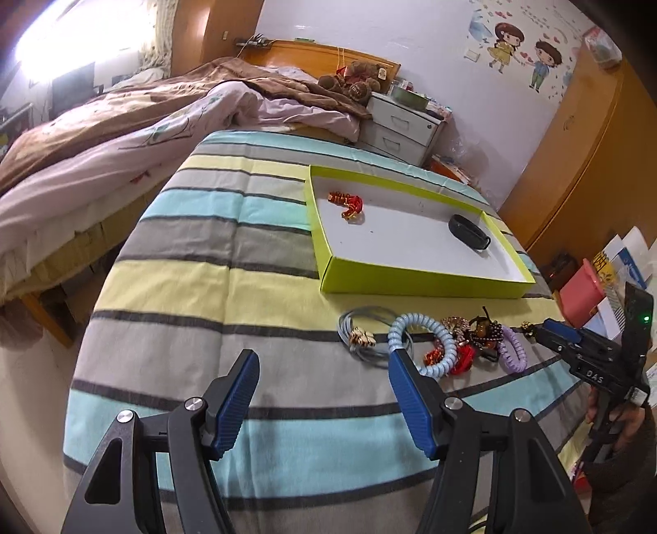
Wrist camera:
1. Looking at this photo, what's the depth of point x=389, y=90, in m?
1.075 metres.
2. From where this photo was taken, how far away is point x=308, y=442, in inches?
4.6 inches.
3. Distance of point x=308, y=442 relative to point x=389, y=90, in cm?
158.0 centimetres.
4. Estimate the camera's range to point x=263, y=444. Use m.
0.110 metres.
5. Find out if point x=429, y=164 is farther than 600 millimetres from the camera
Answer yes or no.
Yes.
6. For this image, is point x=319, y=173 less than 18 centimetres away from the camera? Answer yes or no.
No.
